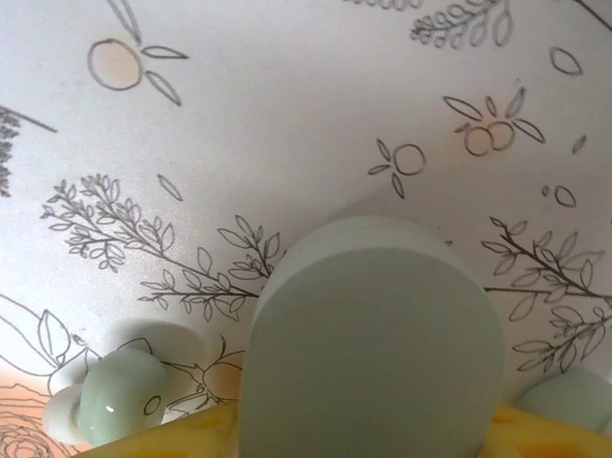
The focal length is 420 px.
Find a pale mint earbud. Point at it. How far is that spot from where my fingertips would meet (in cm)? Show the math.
Where the fingertips would meet: at (352, 417), depth ~ 9.3 cm
Pale mint earbud: at (121, 402), depth ~ 7.7 cm
Ahead = object depth - fingertip depth = 7.7 - 9.3 = -1.6 cm
Right of the fingertips ~ -4.3 cm
Down from the fingertips ~ -0.9 cm
Total distance = sqrt(ahead**2 + right**2 + down**2) = sqrt((-1.6)**2 + (-4.3)**2 + (-0.9)**2) = 4.7 cm
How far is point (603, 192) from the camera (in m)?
0.079
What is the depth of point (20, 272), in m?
0.082
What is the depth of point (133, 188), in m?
0.077
